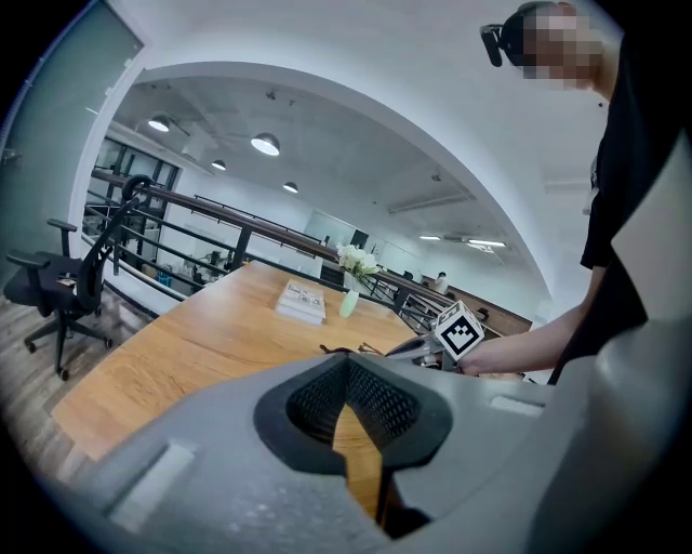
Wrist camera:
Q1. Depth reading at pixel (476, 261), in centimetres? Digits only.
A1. 500.6

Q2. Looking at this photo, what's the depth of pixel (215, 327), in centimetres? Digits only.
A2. 31.9

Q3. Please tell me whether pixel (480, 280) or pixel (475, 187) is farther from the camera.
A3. pixel (480, 280)

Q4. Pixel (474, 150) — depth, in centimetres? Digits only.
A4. 108.1

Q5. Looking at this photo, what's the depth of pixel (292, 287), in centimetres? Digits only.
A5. 68.6

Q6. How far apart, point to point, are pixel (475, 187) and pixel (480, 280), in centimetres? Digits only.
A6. 502.1

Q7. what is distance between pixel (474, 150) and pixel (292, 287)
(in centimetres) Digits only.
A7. 195.3

